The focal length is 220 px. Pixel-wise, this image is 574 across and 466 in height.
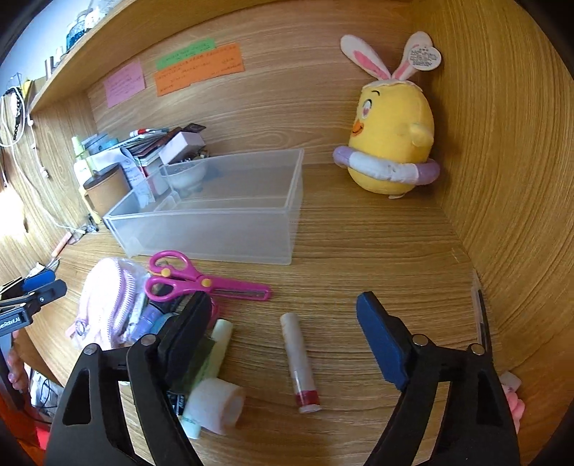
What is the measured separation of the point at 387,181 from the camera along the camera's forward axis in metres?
0.236

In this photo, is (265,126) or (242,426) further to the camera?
(265,126)

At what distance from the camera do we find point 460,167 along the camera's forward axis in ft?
0.668

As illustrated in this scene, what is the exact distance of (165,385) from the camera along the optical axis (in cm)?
5.3

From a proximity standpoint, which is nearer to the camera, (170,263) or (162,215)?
(162,215)

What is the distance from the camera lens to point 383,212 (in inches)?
11.14

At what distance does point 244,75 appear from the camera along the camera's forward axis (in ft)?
1.076

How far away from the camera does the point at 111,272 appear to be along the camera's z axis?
0.628 feet

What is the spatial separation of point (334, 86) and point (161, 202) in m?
0.373

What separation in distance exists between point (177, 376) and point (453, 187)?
33.7 cm

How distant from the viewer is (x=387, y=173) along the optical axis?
0.749 ft

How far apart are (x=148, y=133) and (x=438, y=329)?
526mm

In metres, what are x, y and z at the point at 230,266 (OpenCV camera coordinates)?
(-0.058, 0.032, 0.245)

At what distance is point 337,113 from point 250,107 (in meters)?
0.164

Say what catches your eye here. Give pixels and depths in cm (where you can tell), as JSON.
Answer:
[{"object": "pink-and-white tube", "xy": [300, 362], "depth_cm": 14.4}, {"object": "white roll", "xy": [219, 405], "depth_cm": 10.1}, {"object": "pale green tube", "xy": [218, 346], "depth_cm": 15.4}, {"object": "table", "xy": [359, 251], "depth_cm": 23.6}, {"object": "clear plastic bin", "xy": [215, 229]}]

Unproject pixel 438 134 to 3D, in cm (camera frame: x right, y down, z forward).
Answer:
(23.2, -15.5, 24.3)

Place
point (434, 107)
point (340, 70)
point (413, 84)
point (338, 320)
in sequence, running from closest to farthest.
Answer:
point (338, 320)
point (413, 84)
point (434, 107)
point (340, 70)

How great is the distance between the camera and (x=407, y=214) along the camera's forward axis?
0.273 metres
